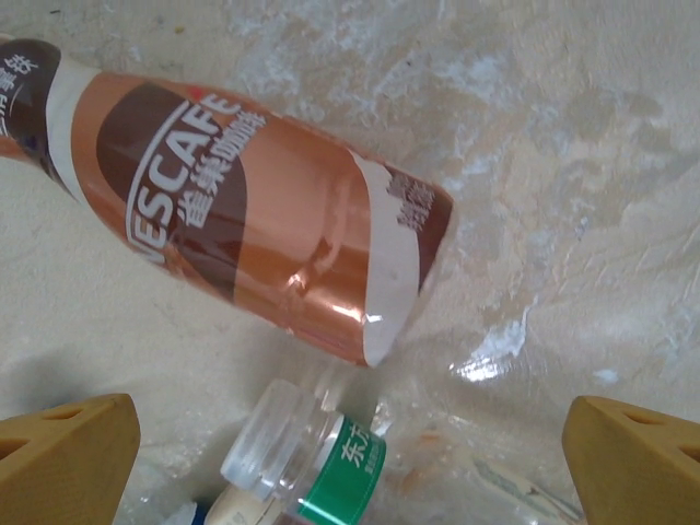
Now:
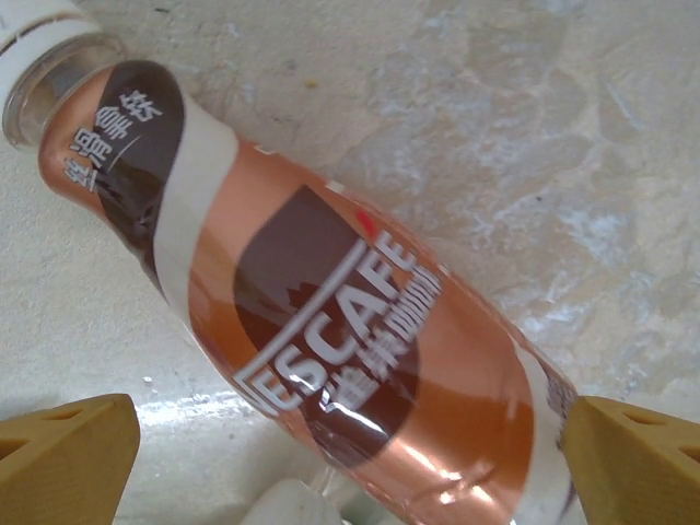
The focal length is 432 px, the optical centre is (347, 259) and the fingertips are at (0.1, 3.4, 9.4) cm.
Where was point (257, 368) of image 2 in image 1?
[130, 217]
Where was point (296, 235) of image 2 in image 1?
[136, 111]
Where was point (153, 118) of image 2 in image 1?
[31, 70]
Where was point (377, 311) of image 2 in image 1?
[201, 143]
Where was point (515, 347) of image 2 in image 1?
[355, 158]
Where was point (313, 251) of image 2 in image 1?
[148, 116]
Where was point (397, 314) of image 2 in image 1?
[220, 144]
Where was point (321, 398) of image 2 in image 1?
[177, 225]
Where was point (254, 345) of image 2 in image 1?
[123, 200]
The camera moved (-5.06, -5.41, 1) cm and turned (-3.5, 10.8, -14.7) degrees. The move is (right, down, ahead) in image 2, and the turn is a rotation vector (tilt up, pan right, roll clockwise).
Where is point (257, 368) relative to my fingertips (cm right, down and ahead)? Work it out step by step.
In image 1: (130, 217)
Lens distortion: small
Without the rotation = (130, 217) rotated by (3.5, -10.8, 14.7) degrees = (38, 111)
Shift in y = 111 - 368 = -257 px
Pixels from centre = 111 - 259 = -148 px
Depth = (focal length * move down - pixels from centre * move ahead) / shift = (432 * (-5.41) - (-148) * 1) / (-257) = (-2337.12 - (-148)) / (-257) = -2189.12 / (-257) = 8.5 cm
Right of the camera = (x - centre x) * depth / focal length = (257 - 347) * 8.5 / 432 = -1.8 cm
Down from the camera = (y - centre y) * depth / focal length = (368 - 259) * 8.5 / 432 = 2.1 cm
Offset = (right, down, depth) - fingertips = (-1.8, 2.1, 8.5) - (0.1, 3.4, 9.4) = (-1.9, -1.3, -0.9) cm
Is that point where the fingertips would close? maybe
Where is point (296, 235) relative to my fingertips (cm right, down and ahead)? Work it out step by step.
In image 1: (136, 111)
Lens distortion: small
Without the rotation = (136, 111) rotated by (3.5, -10.8, 14.7) degrees = (74, -6)
Shift in y = -6 - 235 = -241 px
Pixels from centre = -6 - 259 = -265 px
Depth = (focal length * move down - pixels from centre * move ahead) / shift = (432 * (-5.41) - (-265) * 1) / (-241) = (-2337.12 - (-265)) / (-241) = -2072.12 / (-241) = 8.6 cm
Right of the camera = (x - centre x) * depth / focal length = (296 - 347) * 8.6 / 432 = -1.0 cm
Down from the camera = (y - centre y) * depth / focal length = (235 - 259) * 8.6 / 432 = -0.5 cm
Offset = (right, down, depth) - fingertips = (-1.0, -0.5, 8.6) - (0.1, 3.4, 9.4) = (-1.1, -3.9, -0.8) cm
Is that point where the fingertips would close? no
